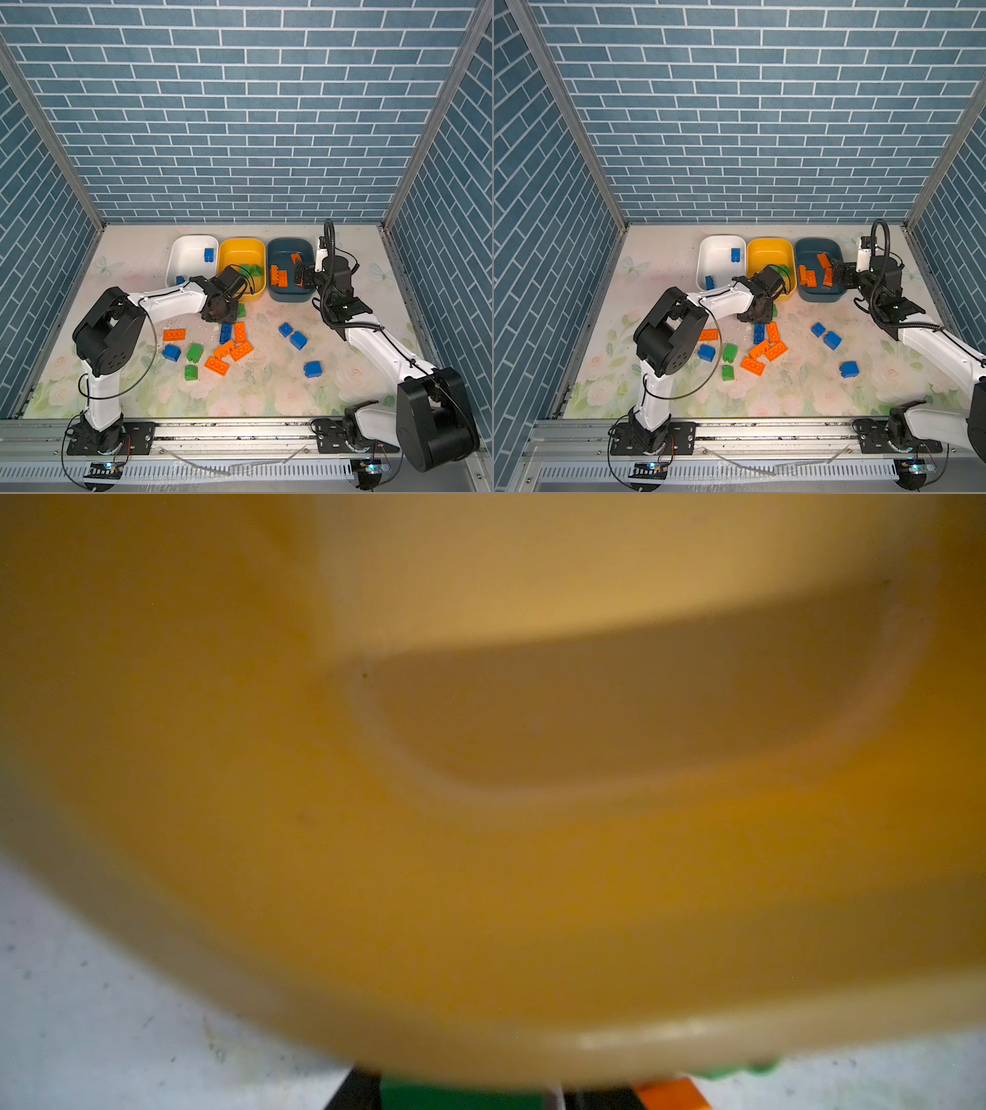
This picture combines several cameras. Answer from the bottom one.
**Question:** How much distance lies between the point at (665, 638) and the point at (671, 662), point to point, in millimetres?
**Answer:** 5

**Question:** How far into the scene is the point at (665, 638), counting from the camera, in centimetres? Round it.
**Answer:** 8

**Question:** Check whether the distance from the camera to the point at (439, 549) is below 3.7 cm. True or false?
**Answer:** False

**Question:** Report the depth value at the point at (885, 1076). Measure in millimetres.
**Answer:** 108

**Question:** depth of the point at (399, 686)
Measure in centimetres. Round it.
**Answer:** 8

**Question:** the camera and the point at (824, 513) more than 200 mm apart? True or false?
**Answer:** False

